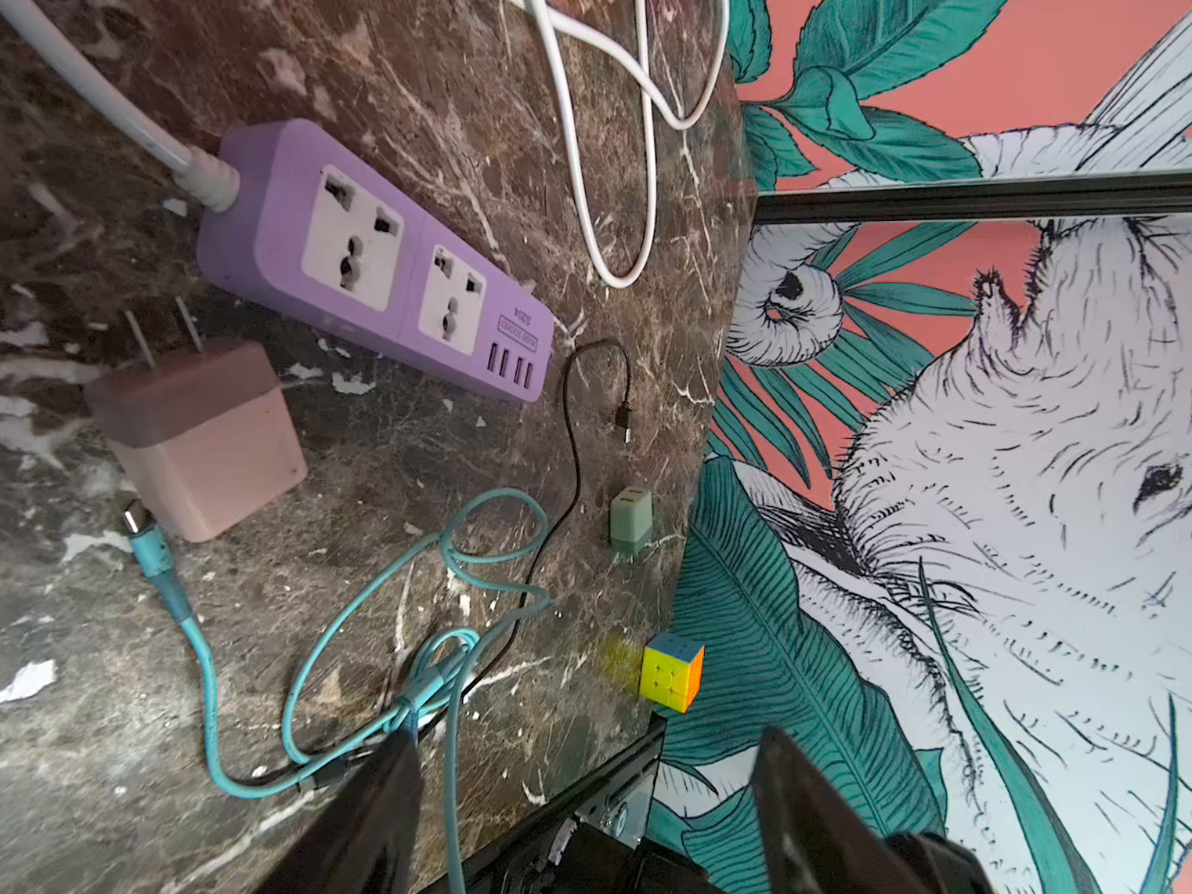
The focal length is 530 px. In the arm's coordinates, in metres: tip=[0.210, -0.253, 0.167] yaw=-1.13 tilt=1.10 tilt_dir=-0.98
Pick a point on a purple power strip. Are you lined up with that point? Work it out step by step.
Purple power strip: at (264, 249)
Going straight down, the gripper lands at: (155, 561)
Offset right in the image ~ 0.037 m
Offset up in the image ~ 0.083 m
Image right, in the arm's axes = (cos(yaw), sin(yaw)) = (cos(-1.13), sin(-1.13)) = (0.427, -0.904)
Image up, in the arm's axes = (-sin(yaw), cos(yaw)) = (0.904, 0.427)
Move = offset right * image right + offset up * image up = 0.037 * (0.427, -0.904) + 0.083 * (0.904, 0.427) = (0.091, 0.002) m
New position = tip + move = (0.210, -0.253) + (0.091, 0.002) = (0.301, -0.251) m
Distance to move = sqrt(0.091**2 + 0.002**2) = 0.091 m
Lined up (within 0.02 m)? 0.091 >= 0.02, so no
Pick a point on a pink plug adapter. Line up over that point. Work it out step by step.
Pink plug adapter: at (191, 413)
Going straight down, the gripper lands at: (155, 561)
Offset right in the image ~ 0.010 m
Offset up in the image ~ 0.043 m
Image right, in the arm's axes = (cos(yaw), sin(yaw)) = (cos(-1.13), sin(-1.13)) = (0.427, -0.904)
Image up, in the arm's axes = (-sin(yaw), cos(yaw)) = (0.904, 0.427)
Move = offset right * image right + offset up * image up = 0.010 * (0.427, -0.904) + 0.043 * (0.904, 0.427) = (0.043, 0.009) m
New position = tip + move = (0.210, -0.253) + (0.043, 0.009) = (0.253, -0.244) m
Distance to move = sqrt(0.043**2 + 0.009**2) = 0.044 m
Lined up already (within 0.02 m)? 0.044 >= 0.02, so no
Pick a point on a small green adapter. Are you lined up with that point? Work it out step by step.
Small green adapter: at (634, 501)
Going straight down, the gripper lands at: (155, 561)
Offset right in the image ~ 0.335 m
Offset up in the image ~ -0.107 m (measured parallel to the ground, though from here the point appears above the landing spot)
Image right, in the arm's axes = (cos(yaw), sin(yaw)) = (cos(-1.13), sin(-1.13)) = (0.427, -0.904)
Image up, in the arm's axes = (-sin(yaw), cos(yaw)) = (0.904, 0.427)
Move = offset right * image right + offset up * image up = 0.335 * (0.427, -0.904) + (-0.107) * (0.904, 0.427) = (0.046, -0.349) m
New position = tip + move = (0.210, -0.253) + (0.046, -0.349) = (0.256, -0.602) m
Distance to move = sqrt(0.046**2 + (-0.349)**2) = 0.352 m
Lined up (within 0.02 m)? 0.352 >= 0.02, so no
